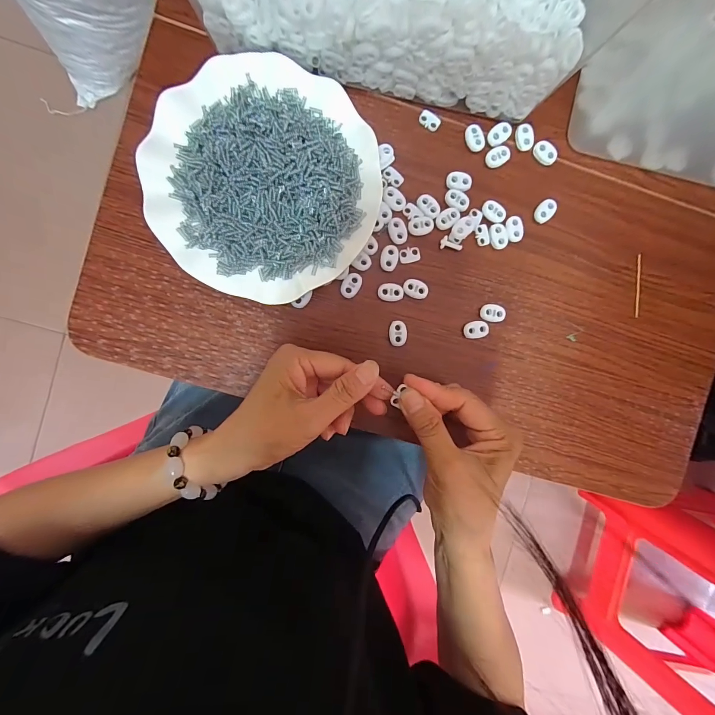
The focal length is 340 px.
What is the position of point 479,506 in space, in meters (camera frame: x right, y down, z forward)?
(0.083, 0.101, 0.228)

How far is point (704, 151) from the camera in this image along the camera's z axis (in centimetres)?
31.2

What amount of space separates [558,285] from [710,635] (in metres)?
1.149

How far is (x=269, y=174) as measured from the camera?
0.268 m

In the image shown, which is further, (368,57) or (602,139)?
(602,139)

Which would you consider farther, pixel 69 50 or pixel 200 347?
pixel 69 50

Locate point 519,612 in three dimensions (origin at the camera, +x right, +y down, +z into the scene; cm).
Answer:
(44.2, 69.4, 91.3)

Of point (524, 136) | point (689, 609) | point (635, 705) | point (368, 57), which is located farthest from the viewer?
point (689, 609)

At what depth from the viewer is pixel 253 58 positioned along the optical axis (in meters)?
0.263

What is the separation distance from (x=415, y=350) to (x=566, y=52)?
0.236 m

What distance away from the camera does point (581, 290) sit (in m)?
0.316

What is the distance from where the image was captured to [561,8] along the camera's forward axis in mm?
243

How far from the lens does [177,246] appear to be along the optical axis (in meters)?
0.267

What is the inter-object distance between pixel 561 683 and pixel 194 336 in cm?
114.6

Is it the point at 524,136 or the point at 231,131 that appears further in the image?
the point at 524,136

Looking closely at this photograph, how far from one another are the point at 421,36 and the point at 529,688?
1.273 metres

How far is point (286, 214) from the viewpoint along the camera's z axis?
278mm

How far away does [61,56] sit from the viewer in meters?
0.700

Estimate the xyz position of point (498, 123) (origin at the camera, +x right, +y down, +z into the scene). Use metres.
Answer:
(0.125, -0.208, 0.298)

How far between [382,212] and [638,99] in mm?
250

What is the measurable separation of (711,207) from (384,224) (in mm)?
310

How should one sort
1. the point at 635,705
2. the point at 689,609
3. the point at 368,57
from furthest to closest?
the point at 689,609 → the point at 635,705 → the point at 368,57

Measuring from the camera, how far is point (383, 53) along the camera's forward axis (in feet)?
0.834
